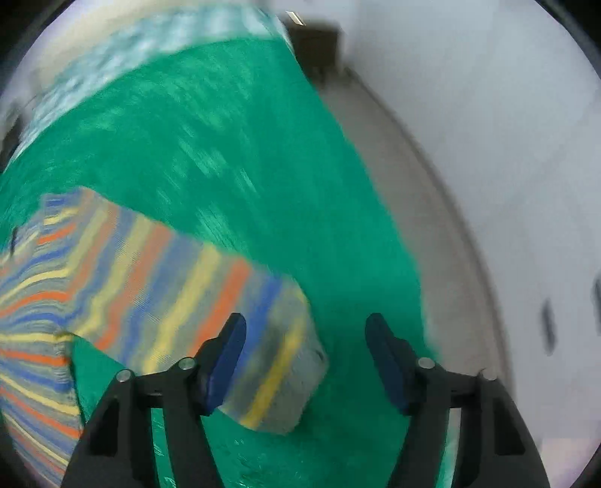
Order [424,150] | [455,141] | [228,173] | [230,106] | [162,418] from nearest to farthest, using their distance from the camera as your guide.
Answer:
[162,418] → [228,173] → [230,106] → [455,141] → [424,150]

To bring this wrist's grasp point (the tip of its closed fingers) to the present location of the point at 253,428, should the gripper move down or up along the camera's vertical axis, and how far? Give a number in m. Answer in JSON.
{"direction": "down", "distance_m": 0.083}

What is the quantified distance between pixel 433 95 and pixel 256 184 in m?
1.03

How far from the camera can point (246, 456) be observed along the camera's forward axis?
12.2cm

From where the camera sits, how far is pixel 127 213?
0.19m

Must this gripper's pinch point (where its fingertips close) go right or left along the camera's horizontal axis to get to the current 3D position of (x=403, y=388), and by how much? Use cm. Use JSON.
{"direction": "right", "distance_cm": 3.3}

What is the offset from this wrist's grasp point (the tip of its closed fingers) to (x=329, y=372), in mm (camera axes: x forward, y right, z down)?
(26, 17, 44)

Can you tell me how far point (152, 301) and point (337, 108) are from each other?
137.4 cm

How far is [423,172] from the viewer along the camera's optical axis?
3.326 ft

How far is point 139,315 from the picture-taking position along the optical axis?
155mm

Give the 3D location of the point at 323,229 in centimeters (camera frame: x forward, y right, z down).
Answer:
(19.6, 1.6, -2.7)

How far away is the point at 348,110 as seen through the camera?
113.7 centimetres

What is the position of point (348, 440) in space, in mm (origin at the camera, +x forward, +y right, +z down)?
(134, 32, 133)

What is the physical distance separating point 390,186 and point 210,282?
98.1 centimetres

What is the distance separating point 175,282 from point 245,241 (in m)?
0.07

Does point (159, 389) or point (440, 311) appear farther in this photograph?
point (440, 311)

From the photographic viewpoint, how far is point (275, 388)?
0.15 m

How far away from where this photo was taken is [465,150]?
702 mm

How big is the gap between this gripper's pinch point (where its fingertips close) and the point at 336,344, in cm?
4.7

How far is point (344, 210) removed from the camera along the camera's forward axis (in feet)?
0.68

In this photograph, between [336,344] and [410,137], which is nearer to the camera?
[336,344]

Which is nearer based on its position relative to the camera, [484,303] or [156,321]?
[156,321]

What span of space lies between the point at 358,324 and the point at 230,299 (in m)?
0.10

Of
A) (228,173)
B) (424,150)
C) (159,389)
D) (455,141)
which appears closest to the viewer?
(159,389)

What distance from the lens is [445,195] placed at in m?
0.91

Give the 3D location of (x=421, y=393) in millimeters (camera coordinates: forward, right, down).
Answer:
(63, 39, 44)

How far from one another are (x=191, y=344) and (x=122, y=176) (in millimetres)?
220
